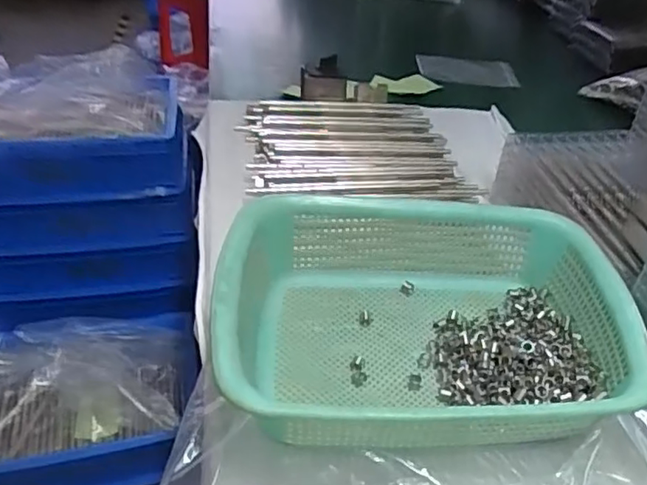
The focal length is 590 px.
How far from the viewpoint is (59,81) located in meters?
1.201

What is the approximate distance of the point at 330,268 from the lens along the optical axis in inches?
20.91

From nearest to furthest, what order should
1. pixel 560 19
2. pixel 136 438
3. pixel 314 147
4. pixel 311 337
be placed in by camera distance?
pixel 311 337 < pixel 314 147 < pixel 136 438 < pixel 560 19

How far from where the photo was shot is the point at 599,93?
99.8 centimetres

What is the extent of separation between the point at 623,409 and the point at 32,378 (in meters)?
0.966

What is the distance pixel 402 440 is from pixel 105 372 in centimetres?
75.9

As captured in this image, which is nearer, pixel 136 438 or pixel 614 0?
pixel 136 438

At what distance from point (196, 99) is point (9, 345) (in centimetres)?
113.6

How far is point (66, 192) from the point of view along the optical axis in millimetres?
1146

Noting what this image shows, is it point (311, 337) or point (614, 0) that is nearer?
point (311, 337)

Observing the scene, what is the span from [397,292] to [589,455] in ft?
0.729

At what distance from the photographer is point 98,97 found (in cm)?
114.2

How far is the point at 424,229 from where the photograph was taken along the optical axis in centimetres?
52.0

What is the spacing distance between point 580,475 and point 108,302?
3.572 ft

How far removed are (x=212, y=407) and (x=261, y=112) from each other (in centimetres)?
47.4

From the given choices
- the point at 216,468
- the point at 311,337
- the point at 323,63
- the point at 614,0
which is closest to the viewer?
the point at 216,468

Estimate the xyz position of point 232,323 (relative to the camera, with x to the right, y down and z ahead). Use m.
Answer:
(-0.057, 0.054, 0.393)

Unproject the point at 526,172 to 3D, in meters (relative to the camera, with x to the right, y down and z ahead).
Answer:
(0.220, -0.076, 0.627)

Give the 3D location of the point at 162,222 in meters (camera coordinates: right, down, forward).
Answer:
(-0.291, -0.030, 1.191)

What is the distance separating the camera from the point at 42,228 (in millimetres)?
1171

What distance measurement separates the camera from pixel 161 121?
1.204 metres

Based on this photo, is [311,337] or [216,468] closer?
[216,468]

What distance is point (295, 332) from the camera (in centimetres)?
48.6
